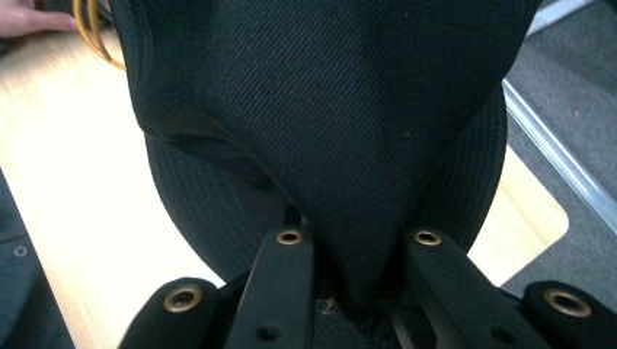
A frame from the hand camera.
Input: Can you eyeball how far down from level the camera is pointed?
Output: About 74 deg.
